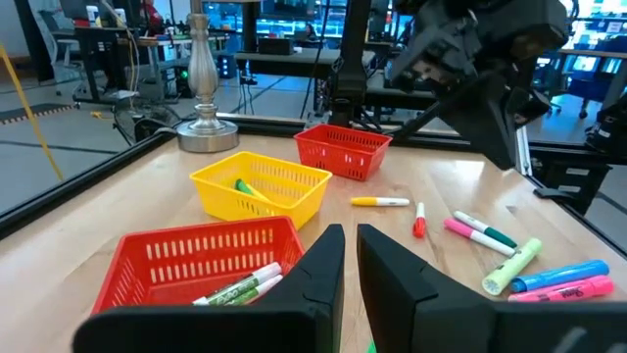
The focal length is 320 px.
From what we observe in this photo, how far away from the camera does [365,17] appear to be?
621 mm

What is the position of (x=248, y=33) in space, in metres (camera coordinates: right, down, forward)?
(-0.235, -0.506, 1.096)

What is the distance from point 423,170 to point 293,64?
654mm

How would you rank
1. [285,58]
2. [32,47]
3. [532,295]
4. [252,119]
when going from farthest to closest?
1. [32,47]
2. [285,58]
3. [252,119]
4. [532,295]

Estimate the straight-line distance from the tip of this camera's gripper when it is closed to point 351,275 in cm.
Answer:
24.2

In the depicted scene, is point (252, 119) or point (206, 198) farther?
point (252, 119)

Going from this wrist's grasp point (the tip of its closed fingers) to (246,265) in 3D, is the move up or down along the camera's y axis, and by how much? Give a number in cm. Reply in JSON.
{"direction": "down", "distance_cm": 6.8}

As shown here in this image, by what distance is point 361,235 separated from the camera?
3.74 inches

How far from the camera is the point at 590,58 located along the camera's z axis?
376.3 cm

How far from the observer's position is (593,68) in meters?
3.724

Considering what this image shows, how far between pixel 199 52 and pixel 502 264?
598 millimetres

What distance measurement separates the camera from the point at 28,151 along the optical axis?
263.2 centimetres

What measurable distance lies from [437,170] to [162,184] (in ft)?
1.605

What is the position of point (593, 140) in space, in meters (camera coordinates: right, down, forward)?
(0.629, -0.088, 0.712)

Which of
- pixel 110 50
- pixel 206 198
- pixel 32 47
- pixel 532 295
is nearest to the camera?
pixel 532 295

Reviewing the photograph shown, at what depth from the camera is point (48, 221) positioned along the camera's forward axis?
39.3 centimetres

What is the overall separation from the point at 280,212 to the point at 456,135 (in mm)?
561

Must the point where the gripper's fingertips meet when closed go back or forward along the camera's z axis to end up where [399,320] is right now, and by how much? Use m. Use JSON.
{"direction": "back", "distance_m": 0.044}

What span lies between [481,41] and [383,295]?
11.65 inches

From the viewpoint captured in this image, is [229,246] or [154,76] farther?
[154,76]

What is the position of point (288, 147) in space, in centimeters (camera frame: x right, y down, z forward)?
(-5.9, -6.9, 68.6)

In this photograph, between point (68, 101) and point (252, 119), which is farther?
point (68, 101)

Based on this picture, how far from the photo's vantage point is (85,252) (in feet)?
1.129

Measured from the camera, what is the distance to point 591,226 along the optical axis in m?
0.441

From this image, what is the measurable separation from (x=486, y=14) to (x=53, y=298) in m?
0.473

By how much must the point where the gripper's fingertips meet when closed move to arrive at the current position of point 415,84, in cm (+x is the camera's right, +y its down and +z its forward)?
(8.2, -10.6, 18.2)

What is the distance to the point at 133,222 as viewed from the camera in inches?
15.81
